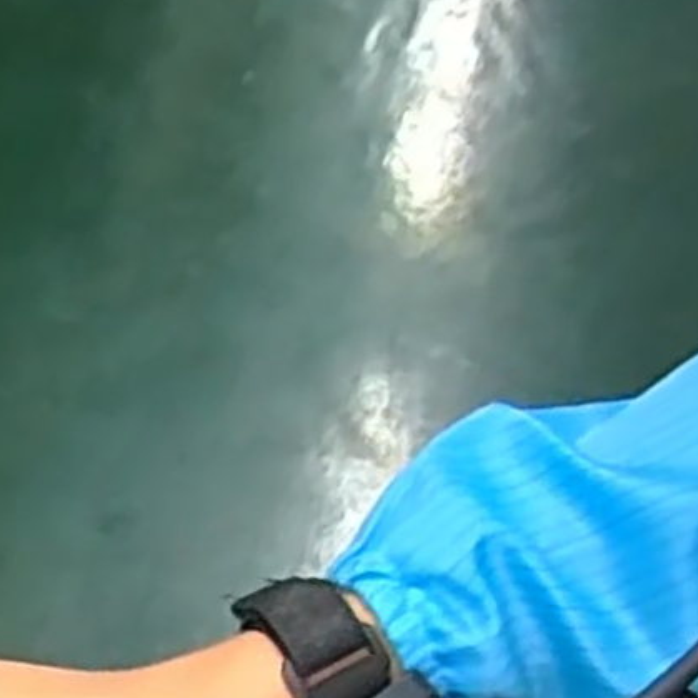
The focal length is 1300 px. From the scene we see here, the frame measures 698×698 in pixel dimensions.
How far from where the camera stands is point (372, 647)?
33.6 cm

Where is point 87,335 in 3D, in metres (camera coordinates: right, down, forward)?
(-0.096, -0.004, 0.485)

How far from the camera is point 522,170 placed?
1.771ft

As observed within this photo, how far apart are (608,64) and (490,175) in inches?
3.31

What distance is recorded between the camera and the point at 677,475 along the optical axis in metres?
0.356

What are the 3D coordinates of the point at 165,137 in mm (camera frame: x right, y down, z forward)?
(-75, -86, 547)

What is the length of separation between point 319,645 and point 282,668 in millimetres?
11

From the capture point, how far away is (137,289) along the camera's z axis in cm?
50.0

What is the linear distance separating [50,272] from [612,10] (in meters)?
0.279

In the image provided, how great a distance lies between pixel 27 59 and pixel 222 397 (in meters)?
0.203

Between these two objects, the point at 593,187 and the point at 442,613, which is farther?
the point at 593,187

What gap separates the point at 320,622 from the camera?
1.099 ft

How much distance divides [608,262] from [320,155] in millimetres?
125

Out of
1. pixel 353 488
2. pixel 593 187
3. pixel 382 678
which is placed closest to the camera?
pixel 382 678

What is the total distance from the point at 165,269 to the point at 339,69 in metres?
0.133

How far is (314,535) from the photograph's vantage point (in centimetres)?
42.8

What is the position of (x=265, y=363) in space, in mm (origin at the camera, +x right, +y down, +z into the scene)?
(-30, 6, 472)

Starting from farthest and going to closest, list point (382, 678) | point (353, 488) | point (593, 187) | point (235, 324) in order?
point (593, 187), point (235, 324), point (353, 488), point (382, 678)

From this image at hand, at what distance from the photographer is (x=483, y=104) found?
0.564m

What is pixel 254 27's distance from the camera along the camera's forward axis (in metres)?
0.594

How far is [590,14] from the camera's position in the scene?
0.599 m

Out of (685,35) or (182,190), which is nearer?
(182,190)

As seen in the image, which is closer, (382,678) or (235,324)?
(382,678)
